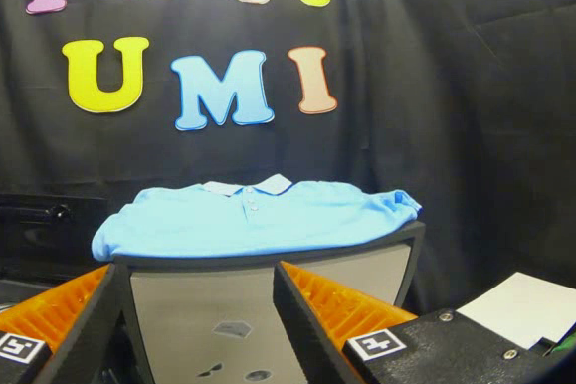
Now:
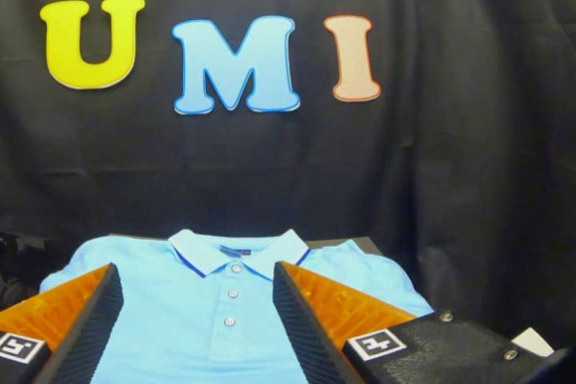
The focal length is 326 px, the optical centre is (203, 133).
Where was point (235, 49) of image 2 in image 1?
[221, 77]
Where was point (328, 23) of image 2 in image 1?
[292, 53]
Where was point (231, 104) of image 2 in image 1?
[220, 121]
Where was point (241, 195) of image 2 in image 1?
hidden
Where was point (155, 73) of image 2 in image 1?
[159, 98]
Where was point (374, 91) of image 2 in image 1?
[332, 104]
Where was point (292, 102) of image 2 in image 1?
[268, 116]
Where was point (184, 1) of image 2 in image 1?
[179, 41]
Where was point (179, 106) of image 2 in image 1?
[179, 124]
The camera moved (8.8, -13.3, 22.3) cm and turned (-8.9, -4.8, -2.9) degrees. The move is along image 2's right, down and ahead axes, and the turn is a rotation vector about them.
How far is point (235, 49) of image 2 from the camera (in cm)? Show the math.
Match in image 1: (221, 77)
Lens distortion: too large to triangulate
Depth by eye ≈ 90.0 cm
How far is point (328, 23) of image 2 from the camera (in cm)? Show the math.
Match in image 1: (292, 53)
Lens distortion: too large to triangulate
Depth by eye ≈ 87.8 cm
